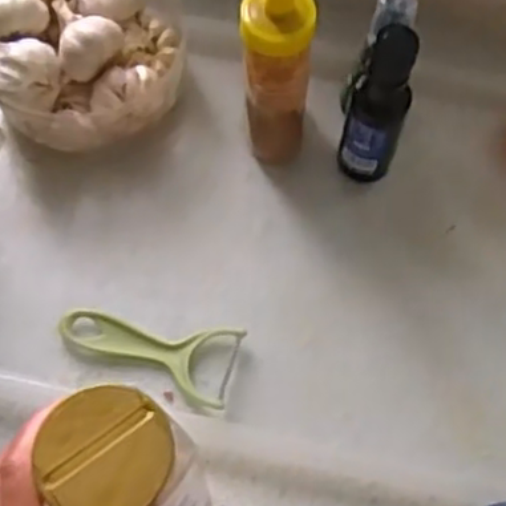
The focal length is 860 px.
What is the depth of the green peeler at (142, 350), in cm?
60.9
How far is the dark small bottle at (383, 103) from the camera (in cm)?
63.4
